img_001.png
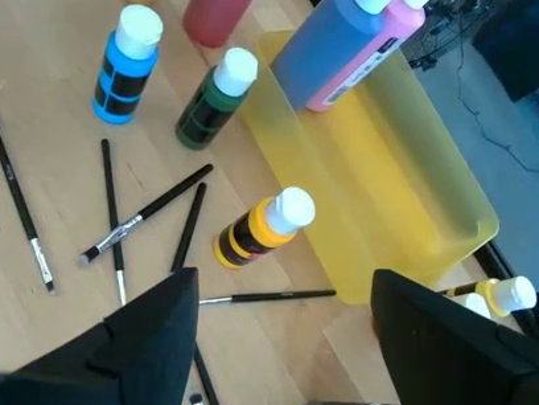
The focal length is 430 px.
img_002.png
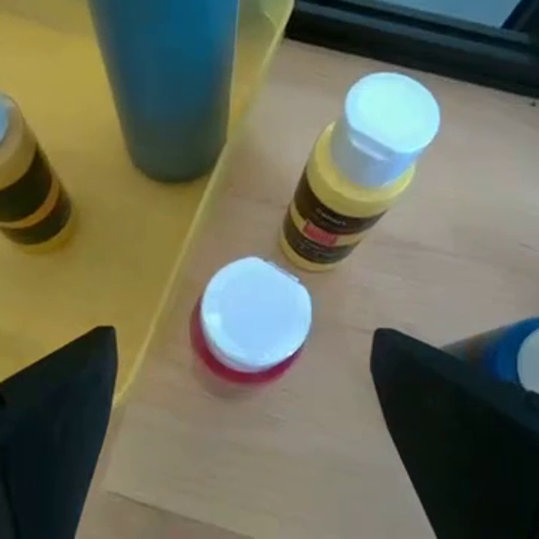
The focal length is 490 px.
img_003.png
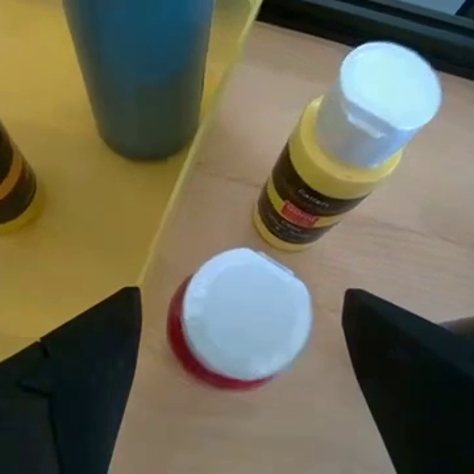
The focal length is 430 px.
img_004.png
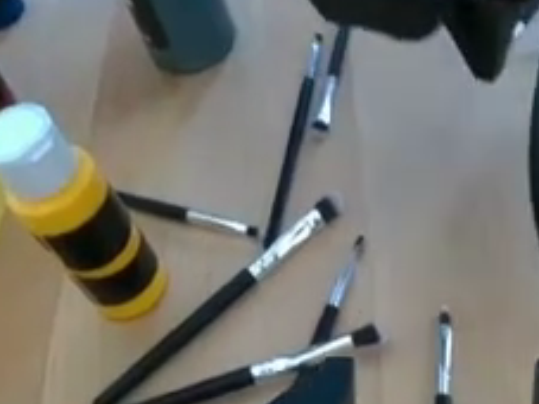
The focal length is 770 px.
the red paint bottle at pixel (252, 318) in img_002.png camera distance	11.8 cm.
